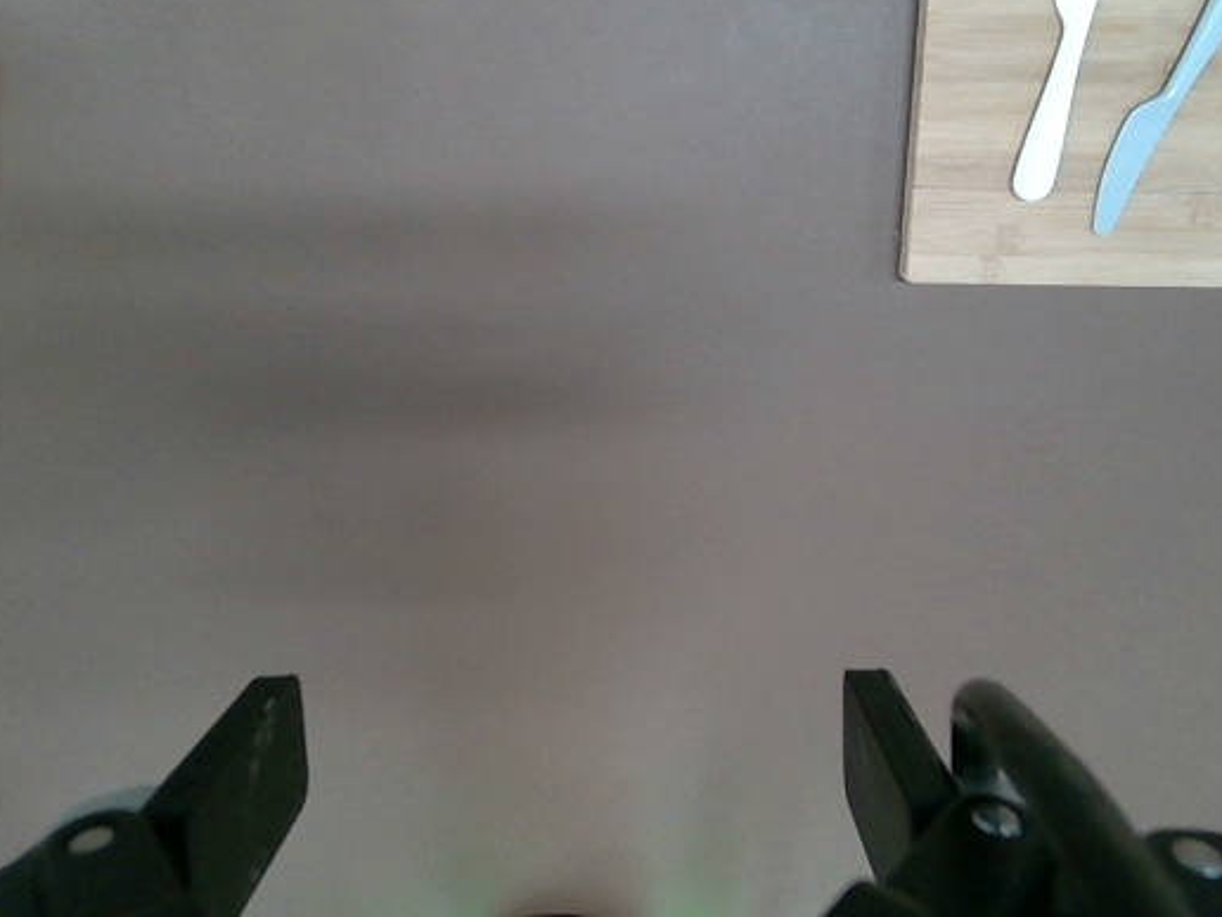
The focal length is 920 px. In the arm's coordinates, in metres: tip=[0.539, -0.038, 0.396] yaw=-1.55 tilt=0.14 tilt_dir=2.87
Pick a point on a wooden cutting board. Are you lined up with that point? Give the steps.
Wooden cutting board: at (981, 136)
Spot straight below the gripper: (633, 289)
Offset right in the image: about 0.197 m
Offset up in the image: about 0.088 m
Image right, in the arm's axes = (cos(yaw), sin(yaw)) = (cos(-1.55), sin(-1.55)) = (0.021, -1.000)
Image up, in the arm's axes = (-sin(yaw), cos(yaw)) = (1.000, 0.021)
Move = offset right * image right + offset up * image up = 0.197 * (0.021, -1.000) + 0.088 * (1.000, 0.021) = (0.092, -0.195) m
Goal = tip + move = (0.539, -0.038) + (0.092, -0.195) = (0.631, -0.233) m
Length of the move = sqrt(0.092^2 + (-0.195)^2) = 0.216 m
Lined up (within 0.02 m)? 0.216 >= 0.02, so no
